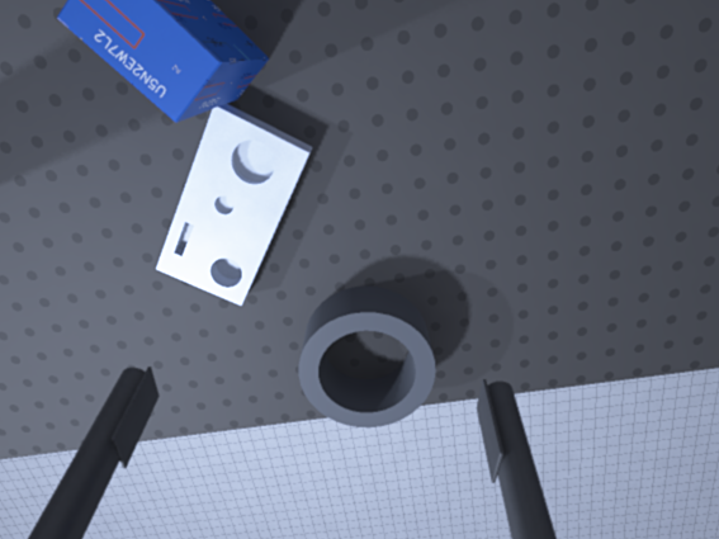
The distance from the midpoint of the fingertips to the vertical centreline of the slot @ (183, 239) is 13.2 cm.
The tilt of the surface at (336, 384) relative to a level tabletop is 90°.
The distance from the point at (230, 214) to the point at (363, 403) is 18.4 cm.
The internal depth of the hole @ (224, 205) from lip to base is 0.6 cm.
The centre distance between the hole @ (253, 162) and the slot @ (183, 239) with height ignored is 7.9 cm.
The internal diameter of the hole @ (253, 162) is 3.0 cm.
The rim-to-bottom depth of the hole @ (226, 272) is 1.7 cm.
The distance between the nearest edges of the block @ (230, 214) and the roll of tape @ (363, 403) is 5.5 cm.
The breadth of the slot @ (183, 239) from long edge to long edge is 0.7 cm.
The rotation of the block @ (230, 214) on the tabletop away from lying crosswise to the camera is 63°.
